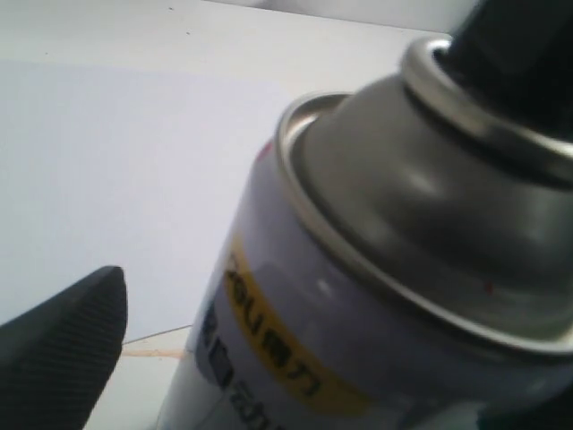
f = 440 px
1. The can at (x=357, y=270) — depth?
5.1 cm
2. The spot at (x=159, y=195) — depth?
23.5 cm
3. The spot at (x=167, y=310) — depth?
18.6 cm
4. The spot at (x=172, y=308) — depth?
18.7 cm
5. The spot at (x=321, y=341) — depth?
5.6 cm
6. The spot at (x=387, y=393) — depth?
5.6 cm
